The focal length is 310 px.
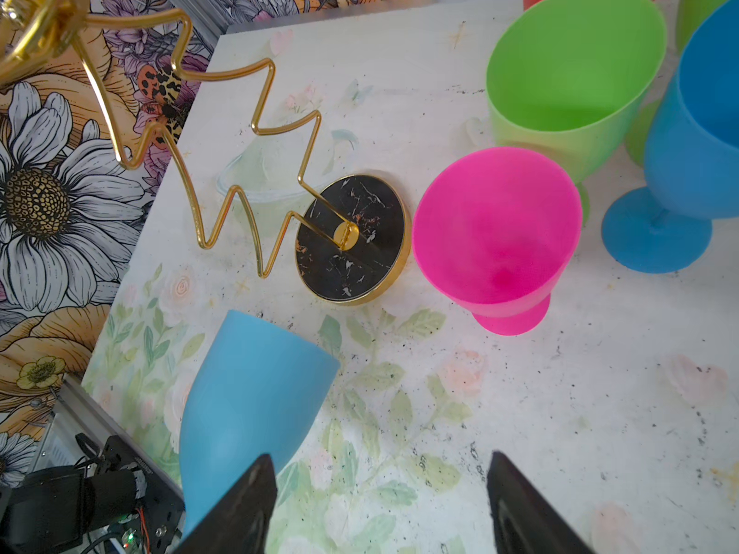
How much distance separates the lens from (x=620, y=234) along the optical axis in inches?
10.74

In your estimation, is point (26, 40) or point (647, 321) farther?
point (647, 321)

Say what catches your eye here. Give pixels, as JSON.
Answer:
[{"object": "wine glass rack", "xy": [325, 225]}]

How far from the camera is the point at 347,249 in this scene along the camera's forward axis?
37.7 cm

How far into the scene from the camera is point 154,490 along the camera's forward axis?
43.0cm

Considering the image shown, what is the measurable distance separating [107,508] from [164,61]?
0.726 m

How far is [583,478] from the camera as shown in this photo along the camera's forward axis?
241mm

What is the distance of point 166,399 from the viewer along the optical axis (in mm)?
482

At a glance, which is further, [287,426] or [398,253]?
[398,253]

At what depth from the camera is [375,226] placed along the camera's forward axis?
36.7 cm

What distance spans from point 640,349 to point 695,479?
0.091 metres

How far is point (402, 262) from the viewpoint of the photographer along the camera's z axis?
0.353 metres

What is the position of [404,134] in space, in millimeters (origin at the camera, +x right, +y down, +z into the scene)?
(46, -170, 407)

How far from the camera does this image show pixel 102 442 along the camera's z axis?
51.8 cm

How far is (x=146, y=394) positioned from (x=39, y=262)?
296mm

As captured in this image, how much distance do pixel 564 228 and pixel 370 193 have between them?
0.821 feet

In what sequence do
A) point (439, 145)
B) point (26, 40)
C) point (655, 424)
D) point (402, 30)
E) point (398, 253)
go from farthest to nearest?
point (402, 30)
point (439, 145)
point (398, 253)
point (655, 424)
point (26, 40)

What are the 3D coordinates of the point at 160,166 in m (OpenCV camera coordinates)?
(-0.440, -0.216, 0.685)
